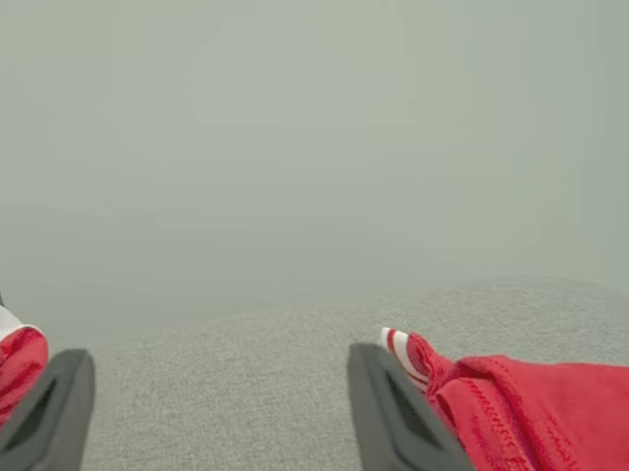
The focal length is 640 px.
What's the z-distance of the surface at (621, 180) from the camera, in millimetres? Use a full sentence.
The surface at (621, 180) lies at roughly 807 millimeters from the camera.
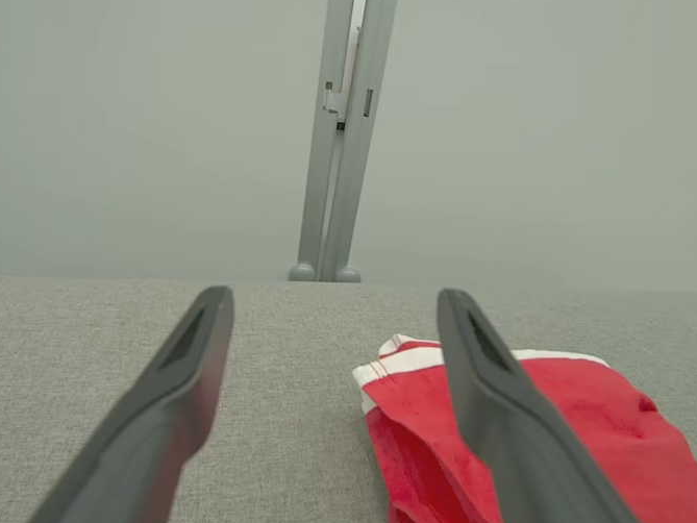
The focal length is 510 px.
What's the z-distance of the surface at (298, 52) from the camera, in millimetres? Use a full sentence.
The surface at (298, 52) lies at roughly 641 millimeters from the camera.
